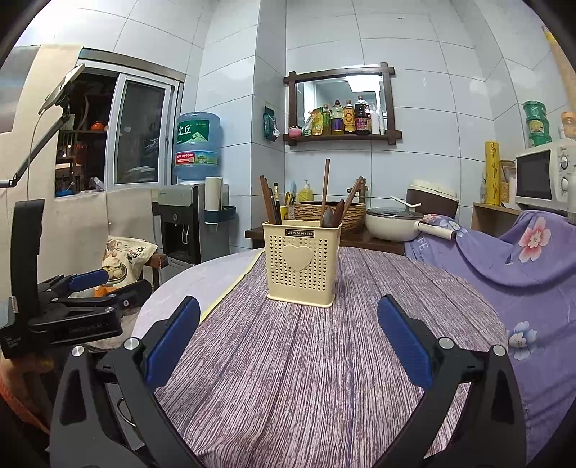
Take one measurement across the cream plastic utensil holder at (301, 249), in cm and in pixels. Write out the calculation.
Actual span: about 13.4 cm
Edges: (266, 259), (336, 265)
Span in the image = sqrt((336 - 266)^2 + (265 - 259)^2) = 70 px
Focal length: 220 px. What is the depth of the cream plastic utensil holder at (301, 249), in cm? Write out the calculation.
Depth = focal length * actual span / span in the image = 220 * 13.4 / 70 = 42.1 cm
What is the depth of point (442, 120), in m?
0.99
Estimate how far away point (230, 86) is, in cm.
112.9
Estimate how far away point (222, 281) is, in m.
0.52
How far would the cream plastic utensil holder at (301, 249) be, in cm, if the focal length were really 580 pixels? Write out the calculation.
Depth = focal length * actual span / span in the image = 580 * 13.4 / 70 = 111.0 cm
